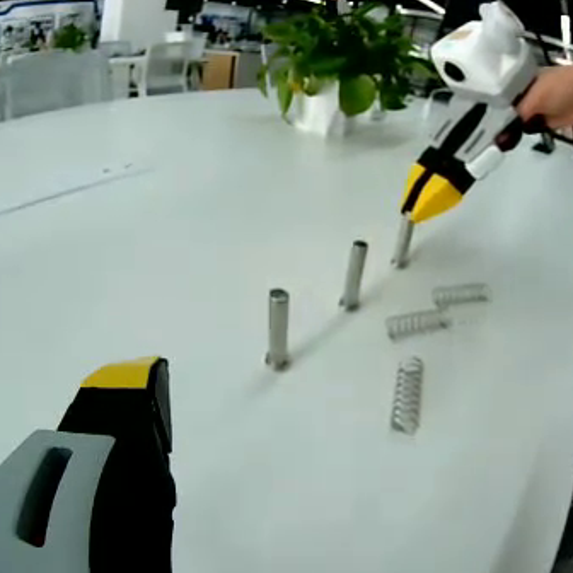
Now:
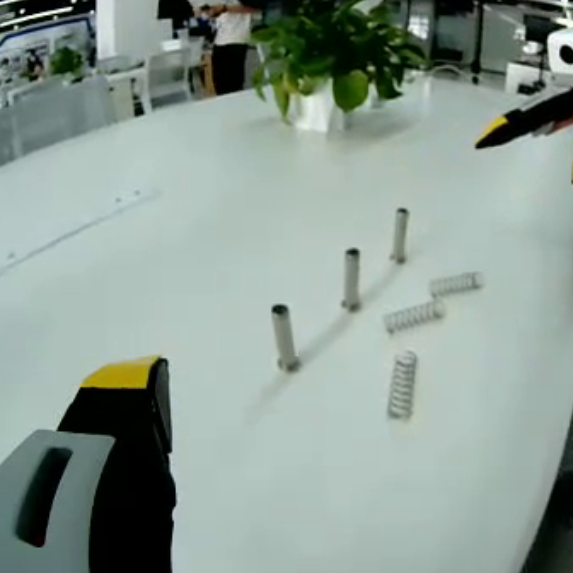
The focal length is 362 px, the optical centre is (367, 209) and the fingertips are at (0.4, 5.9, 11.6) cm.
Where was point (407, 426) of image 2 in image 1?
[412, 439]
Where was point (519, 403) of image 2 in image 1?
[530, 420]
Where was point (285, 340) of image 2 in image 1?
[280, 331]
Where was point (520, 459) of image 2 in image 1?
[533, 481]
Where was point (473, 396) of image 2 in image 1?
[482, 411]
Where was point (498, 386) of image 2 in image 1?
[508, 402]
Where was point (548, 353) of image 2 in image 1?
[557, 370]
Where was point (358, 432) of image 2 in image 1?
[359, 439]
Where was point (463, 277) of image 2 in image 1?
[469, 287]
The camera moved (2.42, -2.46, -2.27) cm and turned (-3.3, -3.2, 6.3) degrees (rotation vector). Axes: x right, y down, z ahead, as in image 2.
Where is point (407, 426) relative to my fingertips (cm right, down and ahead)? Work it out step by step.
Same point in image 1: (412, 439)
Lens distortion: too large to triangulate
Depth ~ 20.6 cm
Right of the camera ~ 2.6 cm
Down from the camera ~ 14.3 cm
From the fingertips = (right, down, depth) - fingertips = (2.6, 14.3, 20.6) - (0.4, 5.9, 11.6) = (2.2, 8.4, 9.0) cm
If I closed now, would that point be between the fingertips? no
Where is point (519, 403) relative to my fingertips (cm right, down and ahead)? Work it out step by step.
Same point in image 1: (530, 420)
Lens distortion: too large to triangulate
Depth ~ 21.8 cm
Right of the camera ~ 11.0 cm
Down from the camera ~ 14.0 cm
From the fingertips = (right, down, depth) - fingertips = (11.0, 14.0, 21.8) - (0.4, 5.9, 11.6) = (10.6, 8.1, 10.2) cm
If I closed now, would that point be between the fingertips? no
